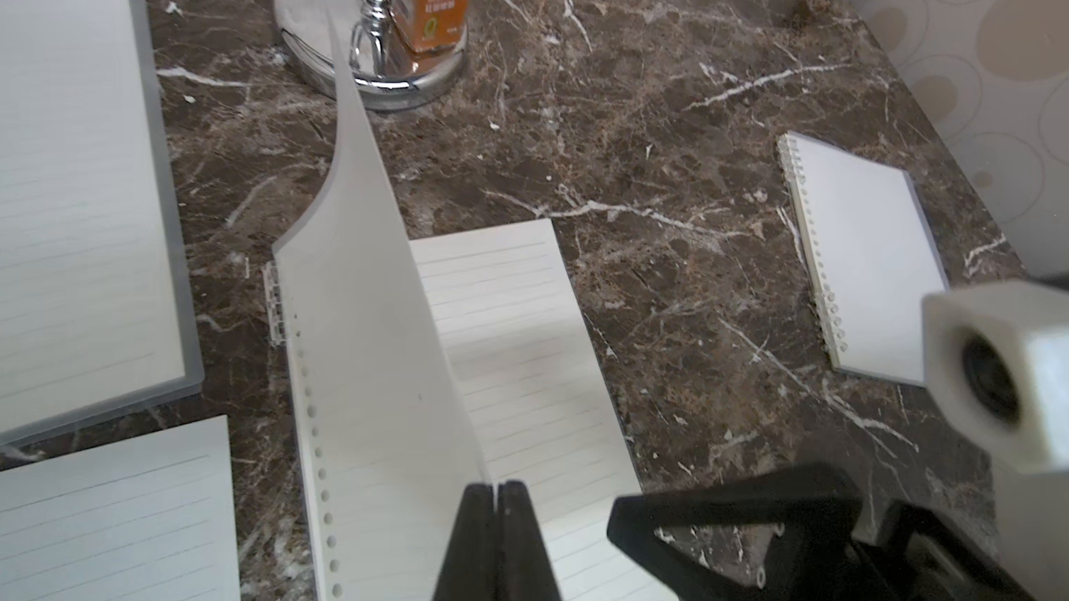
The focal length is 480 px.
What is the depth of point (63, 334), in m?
0.233
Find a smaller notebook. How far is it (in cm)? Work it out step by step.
Location: (872, 253)
Edges: (847, 152), (902, 381)
Span in the image = sqrt((902 - 847)^2 + (381 - 152)^2) = 236 px
Actual span ≈ 20.3 cm
Depth = focal length * actual span / span in the image = 480 * 20.3 / 236 = 41.3 cm
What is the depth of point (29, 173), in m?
0.260
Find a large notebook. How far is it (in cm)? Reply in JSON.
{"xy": [8, 313], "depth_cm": 23.1}
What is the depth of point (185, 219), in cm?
27.7
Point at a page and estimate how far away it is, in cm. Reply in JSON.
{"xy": [69, 561], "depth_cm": 20.2}
